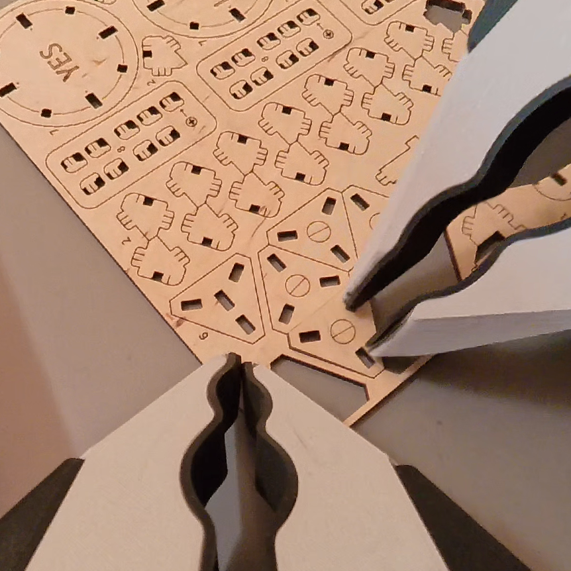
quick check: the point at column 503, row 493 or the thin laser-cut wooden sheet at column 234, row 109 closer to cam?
The point at column 503, row 493
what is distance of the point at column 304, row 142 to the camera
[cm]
About 19.6 cm
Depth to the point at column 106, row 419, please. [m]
About 0.146 m
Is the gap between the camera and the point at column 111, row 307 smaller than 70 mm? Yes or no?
No
